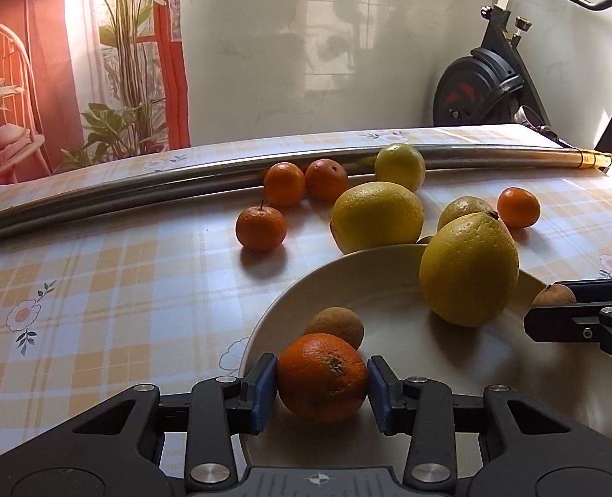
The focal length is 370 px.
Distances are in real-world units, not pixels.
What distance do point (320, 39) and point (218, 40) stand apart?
383mm

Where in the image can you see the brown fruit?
(335, 327)

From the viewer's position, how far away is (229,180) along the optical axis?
32.6 centimetres

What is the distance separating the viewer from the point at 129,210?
316mm

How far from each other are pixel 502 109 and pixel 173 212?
1.151 metres

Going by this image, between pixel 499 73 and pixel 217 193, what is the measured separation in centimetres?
114.5

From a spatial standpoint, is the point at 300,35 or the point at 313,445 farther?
the point at 300,35

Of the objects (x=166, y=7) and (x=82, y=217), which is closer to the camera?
(x=82, y=217)

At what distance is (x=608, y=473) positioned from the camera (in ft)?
0.141

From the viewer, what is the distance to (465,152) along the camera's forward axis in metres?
0.378

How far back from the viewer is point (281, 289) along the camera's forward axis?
0.774 ft

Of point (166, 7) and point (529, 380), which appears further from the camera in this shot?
point (166, 7)

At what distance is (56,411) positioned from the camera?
0.156 m

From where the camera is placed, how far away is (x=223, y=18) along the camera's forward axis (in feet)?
3.696

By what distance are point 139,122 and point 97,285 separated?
2.889ft

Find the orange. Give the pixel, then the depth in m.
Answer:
(322, 378), 0.130 m

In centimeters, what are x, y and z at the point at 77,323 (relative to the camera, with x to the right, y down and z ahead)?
(-14.9, 4.6, 20.8)

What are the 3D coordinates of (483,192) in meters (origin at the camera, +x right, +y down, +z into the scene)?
(0.181, -0.059, 0.352)

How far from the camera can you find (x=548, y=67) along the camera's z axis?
1085mm
